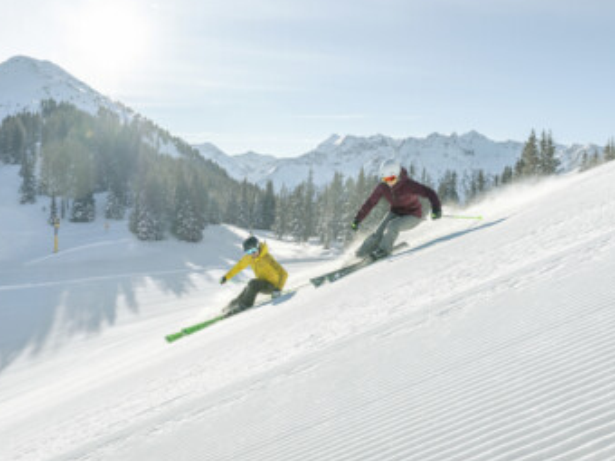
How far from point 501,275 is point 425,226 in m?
7.30

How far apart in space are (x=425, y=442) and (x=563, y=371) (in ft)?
3.88

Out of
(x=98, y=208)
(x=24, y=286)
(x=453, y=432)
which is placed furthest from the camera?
(x=98, y=208)

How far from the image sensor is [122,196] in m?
74.8

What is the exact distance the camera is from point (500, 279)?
744 centimetres

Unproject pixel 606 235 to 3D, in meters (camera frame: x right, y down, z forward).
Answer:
(4.00, 0.01, 7.84)

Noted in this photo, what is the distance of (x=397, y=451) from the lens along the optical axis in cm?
392

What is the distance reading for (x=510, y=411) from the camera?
154 inches

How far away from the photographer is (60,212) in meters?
69.2

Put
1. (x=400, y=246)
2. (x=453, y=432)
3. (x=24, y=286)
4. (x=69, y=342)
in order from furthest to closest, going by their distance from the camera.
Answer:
(x=24, y=286)
(x=69, y=342)
(x=400, y=246)
(x=453, y=432)

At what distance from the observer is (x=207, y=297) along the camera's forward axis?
3012 centimetres

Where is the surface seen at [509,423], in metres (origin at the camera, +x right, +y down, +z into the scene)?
(1.26, 1.23, 3.74)

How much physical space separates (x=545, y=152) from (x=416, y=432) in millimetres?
55920

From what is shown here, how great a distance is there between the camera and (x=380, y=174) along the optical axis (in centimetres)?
1095

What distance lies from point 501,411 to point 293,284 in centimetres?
1033

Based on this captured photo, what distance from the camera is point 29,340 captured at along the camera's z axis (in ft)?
76.2

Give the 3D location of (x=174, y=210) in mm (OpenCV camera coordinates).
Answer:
(-16811, -2486, 61908)

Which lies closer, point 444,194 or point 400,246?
point 400,246

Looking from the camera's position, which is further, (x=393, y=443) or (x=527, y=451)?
(x=393, y=443)

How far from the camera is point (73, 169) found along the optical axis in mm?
70974

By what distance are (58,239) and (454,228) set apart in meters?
57.9

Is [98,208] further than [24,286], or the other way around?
[98,208]

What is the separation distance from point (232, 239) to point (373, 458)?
214 feet
